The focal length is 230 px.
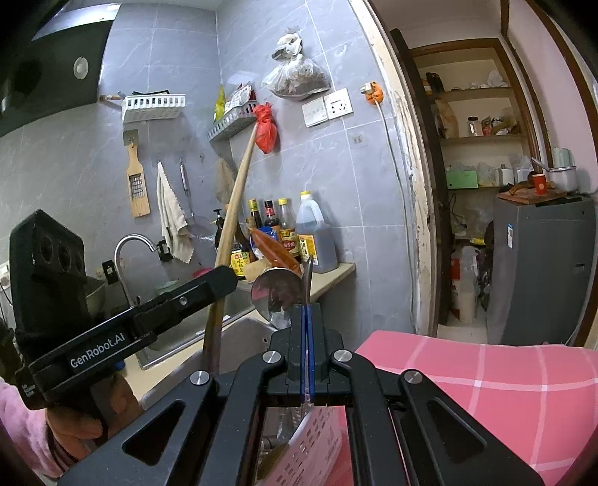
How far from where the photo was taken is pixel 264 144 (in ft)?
2.352

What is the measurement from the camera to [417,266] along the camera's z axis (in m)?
0.593

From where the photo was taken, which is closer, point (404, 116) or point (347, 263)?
point (404, 116)

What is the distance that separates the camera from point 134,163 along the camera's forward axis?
631 millimetres

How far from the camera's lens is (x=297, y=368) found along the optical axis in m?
0.070

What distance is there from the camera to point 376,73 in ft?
1.532

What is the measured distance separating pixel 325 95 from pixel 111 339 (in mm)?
742

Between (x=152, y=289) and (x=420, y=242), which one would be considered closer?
(x=420, y=242)

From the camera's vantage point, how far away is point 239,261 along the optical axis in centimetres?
74.8

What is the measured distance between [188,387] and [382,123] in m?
0.653

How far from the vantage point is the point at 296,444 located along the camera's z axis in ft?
0.309

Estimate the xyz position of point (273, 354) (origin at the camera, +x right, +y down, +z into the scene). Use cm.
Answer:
(-1.0, 3.7, 7.7)

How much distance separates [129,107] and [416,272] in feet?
3.493

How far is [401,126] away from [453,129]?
1328 mm

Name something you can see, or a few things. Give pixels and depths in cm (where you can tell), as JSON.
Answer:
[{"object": "grey wall tiles", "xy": [336, 179], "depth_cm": 66.8}, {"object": "spoon", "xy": [276, 293]}]

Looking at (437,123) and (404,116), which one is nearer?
(404,116)

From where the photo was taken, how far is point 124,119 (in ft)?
1.774

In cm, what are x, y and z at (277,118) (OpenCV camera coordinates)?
(-8.1, -48.1, 73.0)
